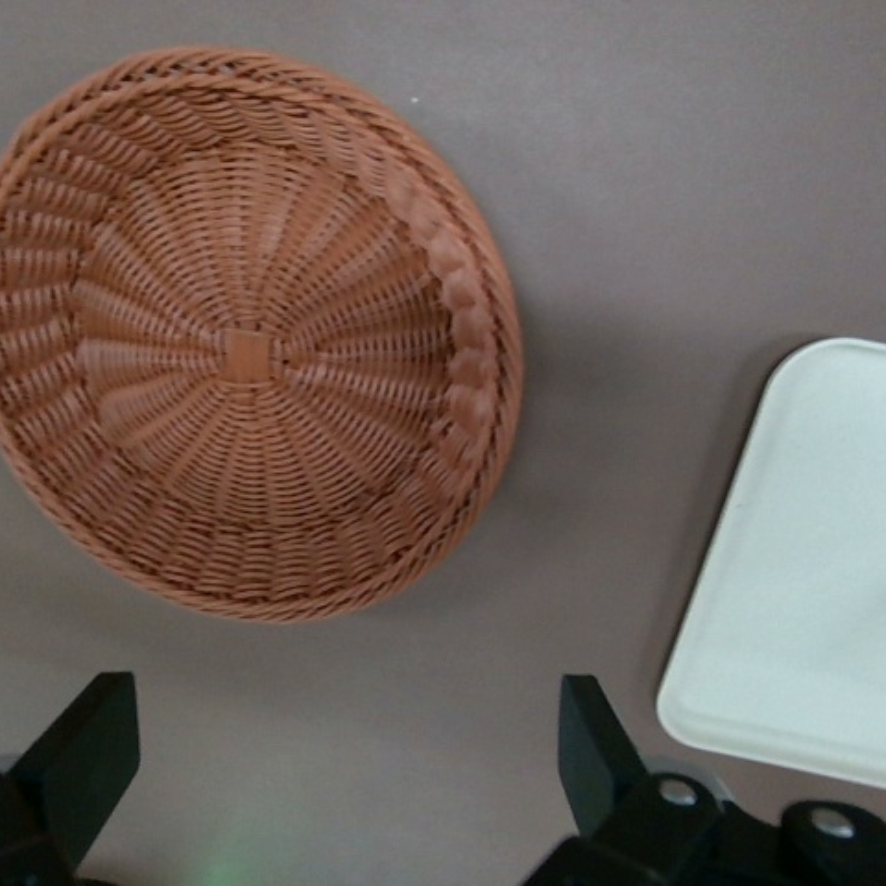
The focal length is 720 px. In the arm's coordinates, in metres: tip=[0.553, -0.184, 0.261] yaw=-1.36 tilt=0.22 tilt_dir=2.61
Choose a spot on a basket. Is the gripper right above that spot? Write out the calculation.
Basket: pixel (246, 353)
Where the gripper would land: (446, 408)
Error right in the image ≈ -0.111 m
Error up in the image ≈ 0.028 m
Image right, in the arm's axes = (cos(yaw), sin(yaw)) = (cos(-1.36), sin(-1.36)) = (0.209, -0.978)
Image up, in the arm's axes = (-sin(yaw), cos(yaw)) = (0.978, 0.209)
Move = error right · image right + error up · image up = -0.111 · (0.209, -0.978) + 0.028 · (0.978, 0.209) = (0.004, 0.114) m
Target = tip + move = (0.553, -0.184) + (0.004, 0.114) = (0.557, -0.070) m
Length of the move = √(0.004² + 0.114²) = 0.114 m
Lined up (within 0.02 m)? 0.114 ≥ 0.02, so no
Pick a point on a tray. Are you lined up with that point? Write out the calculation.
Tray: pixel (846, 556)
Where the gripper would land: (446, 408)
Error right in the image ≈ 0.227 m
Error up in the image ≈ -0.087 m
Image right, in the arm's axes = (cos(yaw), sin(yaw)) = (cos(-1.36), sin(-1.36)) = (0.209, -0.978)
Image up, in the arm's axes = (-sin(yaw), cos(yaw)) = (0.978, 0.209)
Move = error right · image right + error up · image up = 0.227 · (0.209, -0.978) + (-0.087) · (0.978, 0.209) = (-0.038, -0.240) m
Target = tip + move = (0.553, -0.184) + (-0.038, -0.240) = (0.515, -0.424) m
Length of the move = √((-0.038)² + (-0.240)²) = 0.243 m
Lined up (within 0.02 m)? 0.243 ≥ 0.02, so no
